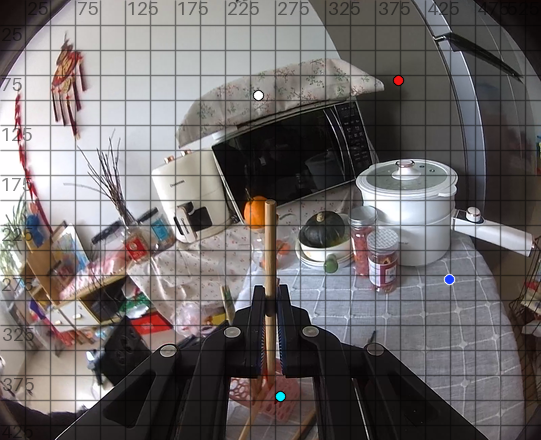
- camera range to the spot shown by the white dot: 44.1 cm
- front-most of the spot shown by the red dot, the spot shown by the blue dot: The spot shown by the blue dot
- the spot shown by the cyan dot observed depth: 20.6 cm
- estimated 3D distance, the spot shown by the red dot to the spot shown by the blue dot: 59.0 cm
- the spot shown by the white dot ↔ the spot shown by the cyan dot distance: 61.0 cm
